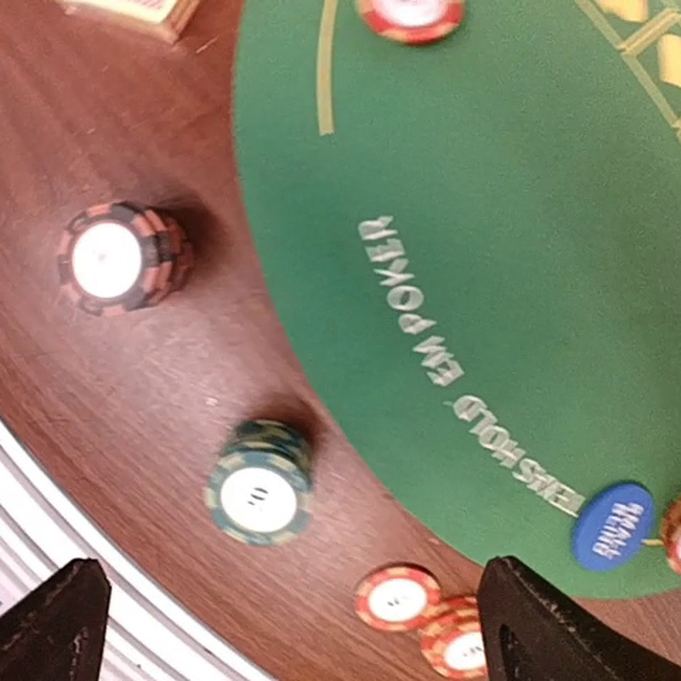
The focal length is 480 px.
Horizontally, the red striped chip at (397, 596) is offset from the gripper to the right.
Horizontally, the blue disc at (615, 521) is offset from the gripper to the right.
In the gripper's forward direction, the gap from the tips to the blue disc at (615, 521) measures 71 millimetres.
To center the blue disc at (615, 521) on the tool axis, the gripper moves 157 millimetres right and 68 millimetres down.
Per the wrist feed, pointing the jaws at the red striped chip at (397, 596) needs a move down.
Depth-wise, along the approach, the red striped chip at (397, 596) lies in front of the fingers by 73 millimetres.
